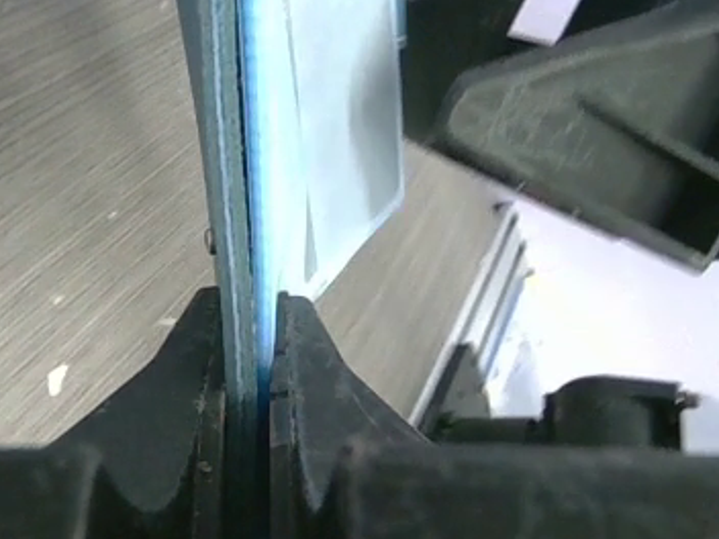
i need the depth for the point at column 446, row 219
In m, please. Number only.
0.674

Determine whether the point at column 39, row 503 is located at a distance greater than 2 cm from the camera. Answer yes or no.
Yes

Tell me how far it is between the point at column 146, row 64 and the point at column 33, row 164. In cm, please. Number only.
8.3

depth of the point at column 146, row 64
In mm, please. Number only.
358

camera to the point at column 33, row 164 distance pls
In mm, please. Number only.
295

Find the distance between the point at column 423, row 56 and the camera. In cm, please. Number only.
29.2

